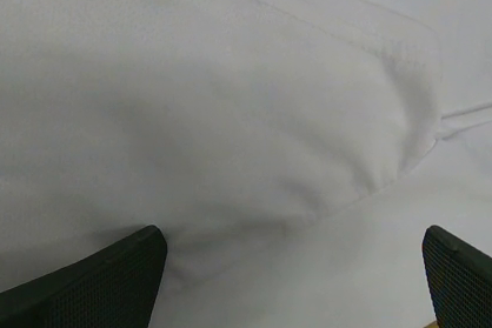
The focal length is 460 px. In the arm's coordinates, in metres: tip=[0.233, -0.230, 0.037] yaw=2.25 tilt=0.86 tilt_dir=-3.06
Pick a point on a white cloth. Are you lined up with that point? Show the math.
White cloth: at (291, 81)
Where the gripper would land if it went straight down: (252, 219)
Offset right in the picture ≈ 0.016 m
Offset up in the picture ≈ 0.050 m
Picture right, in the arm's axes = (cos(yaw), sin(yaw)) = (cos(2.25), sin(2.25)) = (-0.628, 0.778)
Picture up, in the arm's axes = (-sin(yaw), cos(yaw)) = (-0.778, -0.628)
Move = offset right × picture right + offset up × picture up = 0.016 × (-0.628, 0.778) + 0.050 × (-0.778, -0.628) = (-0.049, -0.019) m
Target = tip + move = (0.233, -0.230) + (-0.049, -0.019) = (0.184, -0.249) m
Length of the move = √((-0.049)² + (-0.019)²) = 0.053 m
Lined up (within 0.02 m)? 0.053 ≥ 0.02, so no
